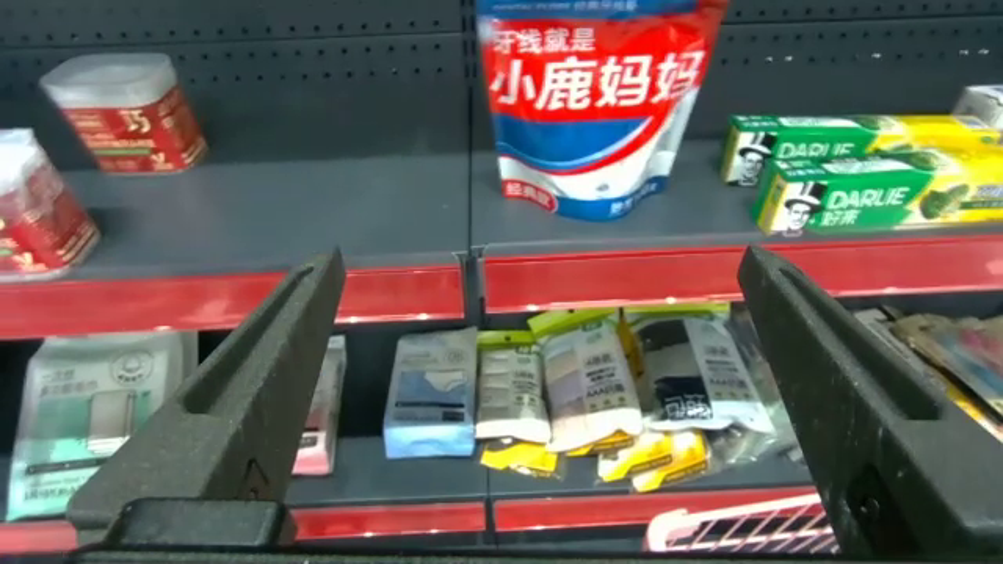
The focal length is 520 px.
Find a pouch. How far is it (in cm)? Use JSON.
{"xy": [588, 102], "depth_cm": 32.9}
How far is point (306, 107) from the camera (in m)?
0.544
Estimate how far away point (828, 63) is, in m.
0.579
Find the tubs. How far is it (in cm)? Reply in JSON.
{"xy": [126, 110], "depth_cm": 40.7}
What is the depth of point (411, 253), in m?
0.362
